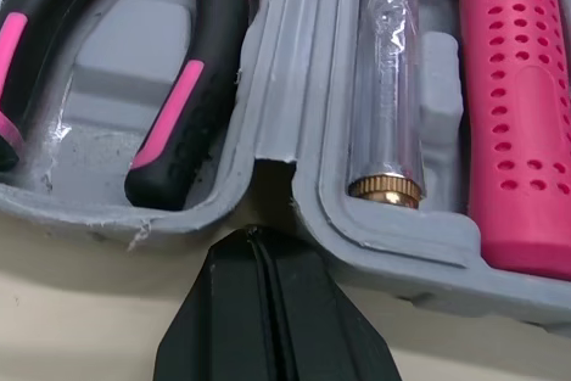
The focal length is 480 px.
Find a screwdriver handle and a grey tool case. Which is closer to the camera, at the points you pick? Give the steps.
Screwdriver handle: at (532, 212), depth ≈ 8.4 cm
Grey tool case: at (116, 69), depth ≈ 10.5 cm
Depths: 8.4 < 10.5
Closer to the camera: screwdriver handle
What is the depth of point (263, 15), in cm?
10.4
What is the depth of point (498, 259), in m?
0.085
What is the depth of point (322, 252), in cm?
8.0
